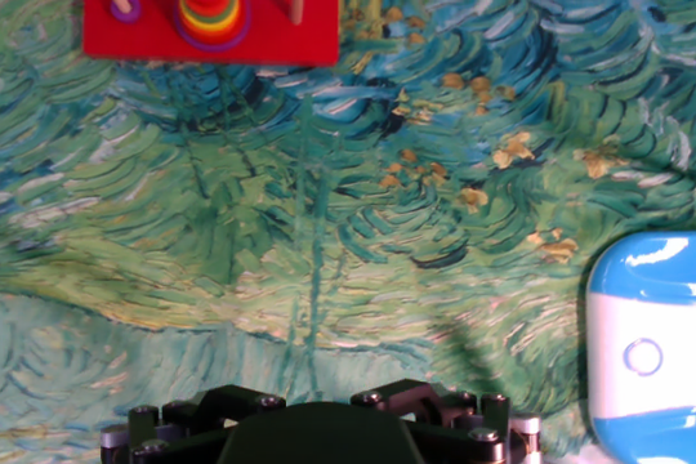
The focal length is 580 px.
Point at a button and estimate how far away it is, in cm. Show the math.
Location: (642, 355)
Opposite edges: (624, 357), (661, 357)
Apparent span = 661 - 624 = 37 px
True span ≈ 2.6 cm
Distance from the camera = focal length * true span / apparent span = 580 * 2.6 / 37 = 40.8 cm
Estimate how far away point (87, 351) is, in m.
0.415
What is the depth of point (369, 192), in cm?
43.5
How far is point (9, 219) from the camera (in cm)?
41.5
